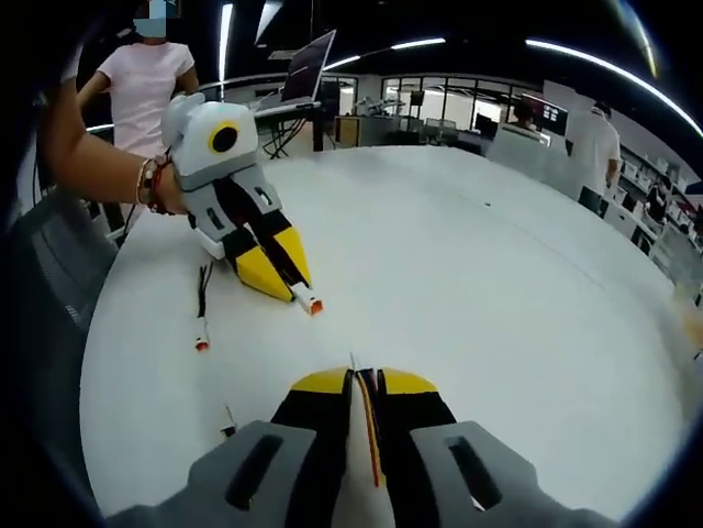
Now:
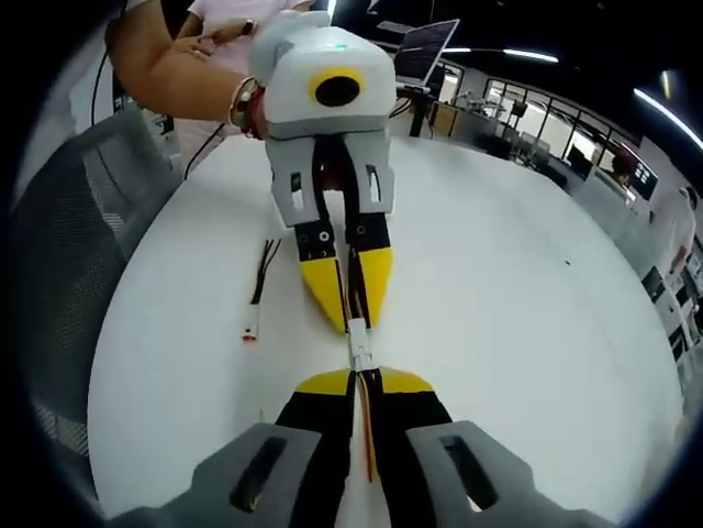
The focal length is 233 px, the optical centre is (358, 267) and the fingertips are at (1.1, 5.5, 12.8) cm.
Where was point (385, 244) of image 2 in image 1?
[288, 225]
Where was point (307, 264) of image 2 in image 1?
[239, 258]
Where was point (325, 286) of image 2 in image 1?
[260, 266]
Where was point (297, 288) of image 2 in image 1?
[234, 292]
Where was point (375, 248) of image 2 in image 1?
[283, 229]
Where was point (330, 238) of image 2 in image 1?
[249, 236]
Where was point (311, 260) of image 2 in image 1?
[241, 254]
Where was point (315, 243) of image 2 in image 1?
[240, 243]
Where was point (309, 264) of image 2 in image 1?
[241, 257]
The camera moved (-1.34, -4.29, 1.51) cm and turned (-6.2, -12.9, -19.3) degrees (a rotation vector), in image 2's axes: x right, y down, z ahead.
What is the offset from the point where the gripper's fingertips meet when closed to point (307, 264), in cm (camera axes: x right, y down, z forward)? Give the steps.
Match in image 1: (239, 258)
Lens distortion: too large to triangulate
Depth ≈ 13.3 cm
Right of the camera = (x - centre x) * depth / focal length = (307 - 358) * 13.3 / 233 = -2.9 cm
Down from the camera = (y - centre y) * depth / focal length = (264 - 267) * 13.3 / 233 = -0.2 cm
Offset = (right, down, depth) - fingertips = (-2.9, -0.2, 13.3) - (1.1, 5.5, 12.8) = (-4.0, -5.7, 0.5) cm
Between the fingers? no
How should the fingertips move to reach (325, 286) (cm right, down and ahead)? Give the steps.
Match in image 1: (260, 266)
Lens distortion: small
Corrected for the turn = (260, 266) rotated by (6.2, 12.9, 19.3) degrees = (325, 220)
Parallax in y = 220 - 286 = -66 px
Pixels from centre = 220 - 267 = -47 px
Depth = (focal length * move down - pixels from centre * move ahead) / parallax = (233 * (-4.29) - (-47) * 1.51) / (-66) = (-999.57 - (-70.97)) / (-66) = -928.6 / (-66) = 14.1 cm
Right of the camera = (x - centre x) * depth / focal length = (325 - 358) * 14.1 / 233 = -2.0 cm
Down from the camera = (y - centre y) * depth / focal length = (286 - 267) * 14.1 / 233 = 1.1 cm
Offset = (right, down, depth) - fingertips = (-2.0, 1.1, 14.1) - (1.1, 5.5, 12.8) = (-3.1, -4.4, 1.3) cm
Between the fingers? no
